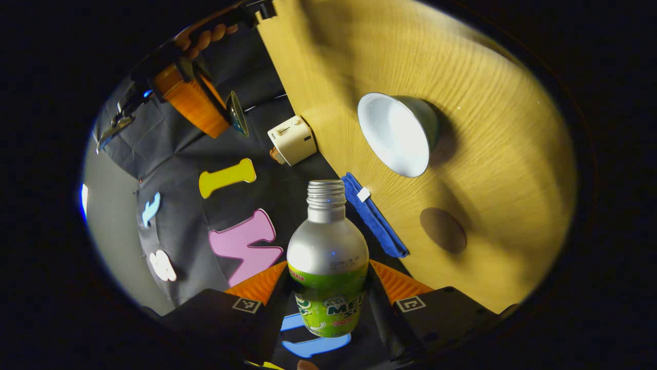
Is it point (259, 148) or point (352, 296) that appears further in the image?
point (259, 148)

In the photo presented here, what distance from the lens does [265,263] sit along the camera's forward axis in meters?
0.517

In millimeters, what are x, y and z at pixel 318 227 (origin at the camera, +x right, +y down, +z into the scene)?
(-9, 28, 103)

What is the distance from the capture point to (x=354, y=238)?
0.103 metres

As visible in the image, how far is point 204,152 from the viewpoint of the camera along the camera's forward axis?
2.940 ft

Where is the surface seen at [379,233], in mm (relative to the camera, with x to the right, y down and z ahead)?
(135, 147, 453)

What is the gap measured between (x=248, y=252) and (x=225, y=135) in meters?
0.919

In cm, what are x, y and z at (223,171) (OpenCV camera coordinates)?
(-63.5, -11.1, 81.5)

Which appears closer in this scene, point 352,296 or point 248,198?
point 352,296

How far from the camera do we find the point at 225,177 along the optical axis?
79.6 centimetres

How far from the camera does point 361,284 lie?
0.101 metres

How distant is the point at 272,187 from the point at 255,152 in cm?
32.0

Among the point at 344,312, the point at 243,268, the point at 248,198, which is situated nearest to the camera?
the point at 344,312

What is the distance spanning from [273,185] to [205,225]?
1.442ft

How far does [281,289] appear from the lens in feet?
0.282

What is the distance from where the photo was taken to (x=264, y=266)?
513 millimetres

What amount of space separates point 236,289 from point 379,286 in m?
0.091

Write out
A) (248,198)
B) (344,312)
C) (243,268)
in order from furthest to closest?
(248,198) → (243,268) → (344,312)

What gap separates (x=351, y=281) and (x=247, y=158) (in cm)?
94.9

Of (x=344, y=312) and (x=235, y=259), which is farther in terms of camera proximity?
(x=235, y=259)

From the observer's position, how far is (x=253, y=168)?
2.655 feet

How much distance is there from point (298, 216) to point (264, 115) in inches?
33.79

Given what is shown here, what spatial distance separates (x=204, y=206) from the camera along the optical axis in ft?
2.227
